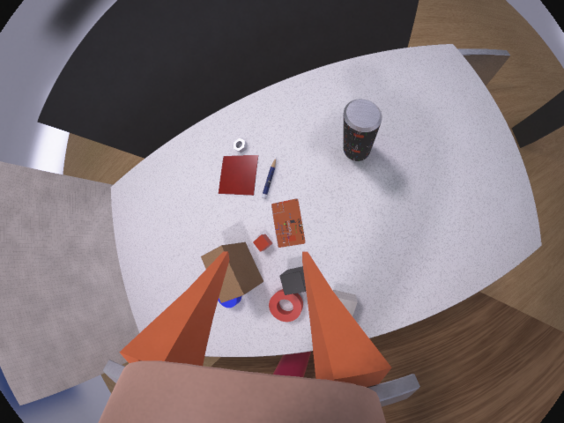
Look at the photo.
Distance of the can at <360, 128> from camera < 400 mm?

Yep

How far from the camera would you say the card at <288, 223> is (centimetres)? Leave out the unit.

39.0

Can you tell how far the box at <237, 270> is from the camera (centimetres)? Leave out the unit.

32.8

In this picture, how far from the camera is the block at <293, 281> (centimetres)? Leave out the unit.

32.7

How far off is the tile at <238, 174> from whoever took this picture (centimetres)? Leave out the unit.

42.5

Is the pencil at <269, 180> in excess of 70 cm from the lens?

Nope

